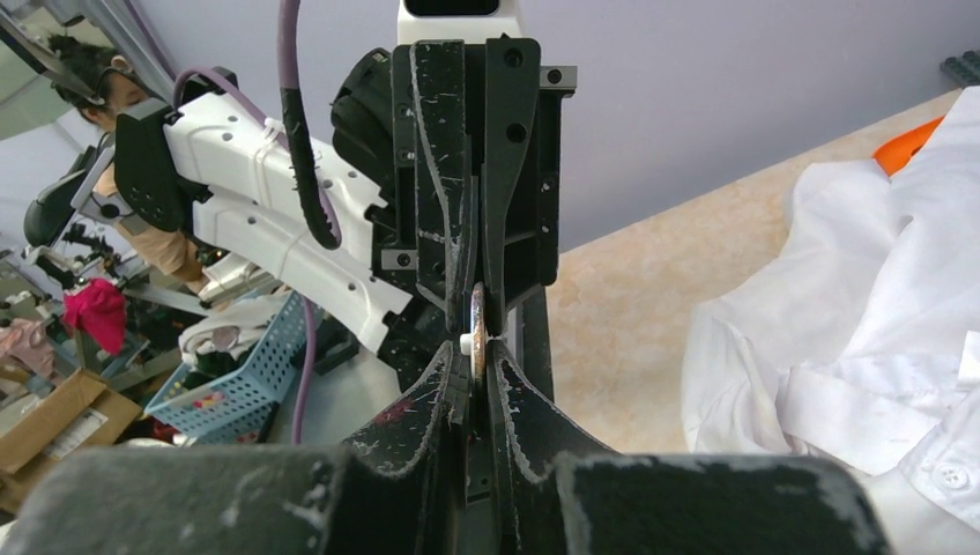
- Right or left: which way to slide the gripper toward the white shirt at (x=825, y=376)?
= right
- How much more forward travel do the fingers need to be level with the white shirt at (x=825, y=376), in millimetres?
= 78
